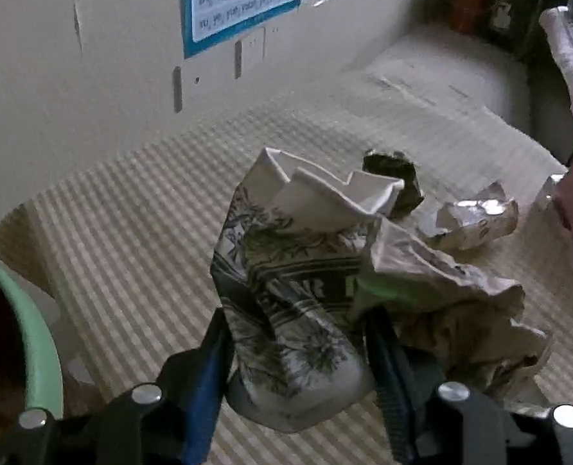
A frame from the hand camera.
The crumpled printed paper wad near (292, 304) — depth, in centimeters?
Approx. 10.3 cm.
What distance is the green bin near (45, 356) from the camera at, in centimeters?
Approx. 20.2 cm.
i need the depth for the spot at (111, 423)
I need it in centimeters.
Approx. 6.7 cm.
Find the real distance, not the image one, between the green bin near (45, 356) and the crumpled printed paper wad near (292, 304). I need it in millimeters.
Approx. 189 mm.
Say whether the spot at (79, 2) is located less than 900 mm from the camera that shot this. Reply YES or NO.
YES.
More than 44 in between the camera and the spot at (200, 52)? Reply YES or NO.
NO.
